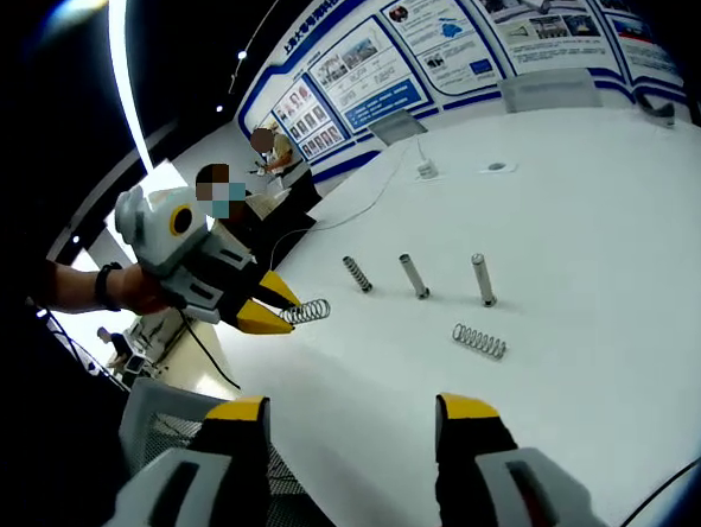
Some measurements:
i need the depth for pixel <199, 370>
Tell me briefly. The camera's distance to pixel <199, 370> comes out to 2222 mm.
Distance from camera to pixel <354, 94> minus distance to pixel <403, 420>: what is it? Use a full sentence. Pixel <354, 94> is farther from the camera than pixel <403, 420> by 2118 mm.
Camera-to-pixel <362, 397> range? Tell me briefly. Measured from the camera, pixel <362, 397> is 216 mm away.
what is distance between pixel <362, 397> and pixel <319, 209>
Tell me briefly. The straight-line distance between pixel <362, 397> and pixel <319, 209> is 742 mm.
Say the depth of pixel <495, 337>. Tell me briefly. The camera sees pixel <495, 337> at a depth of 187 mm.
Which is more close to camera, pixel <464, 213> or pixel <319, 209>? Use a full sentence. Of pixel <464, 213> and pixel <319, 209>, the one in front from the camera's view is pixel <464, 213>.
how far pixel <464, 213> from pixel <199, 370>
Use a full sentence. Taking depth into account, pixel <464, 213> and pixel <199, 370> are 2908 mm apart.
